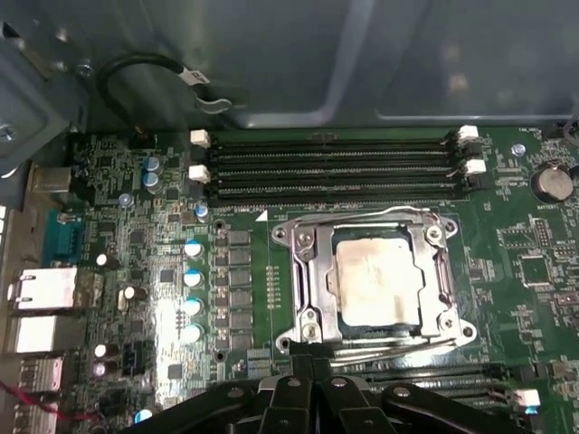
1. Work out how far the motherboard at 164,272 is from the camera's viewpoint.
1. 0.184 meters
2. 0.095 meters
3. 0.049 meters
1. 0.184 meters
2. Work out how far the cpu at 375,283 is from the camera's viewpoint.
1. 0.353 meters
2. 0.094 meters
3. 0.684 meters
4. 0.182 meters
4. 0.182 meters
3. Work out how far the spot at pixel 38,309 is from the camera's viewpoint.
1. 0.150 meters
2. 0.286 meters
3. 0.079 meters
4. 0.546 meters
1. 0.150 meters
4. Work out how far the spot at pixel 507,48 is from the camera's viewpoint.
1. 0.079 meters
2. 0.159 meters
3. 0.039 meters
2. 0.159 meters
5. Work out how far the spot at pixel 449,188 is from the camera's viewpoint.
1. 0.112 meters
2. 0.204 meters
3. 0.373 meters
2. 0.204 meters
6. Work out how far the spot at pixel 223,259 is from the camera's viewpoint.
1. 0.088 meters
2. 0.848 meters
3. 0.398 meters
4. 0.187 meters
4. 0.187 meters
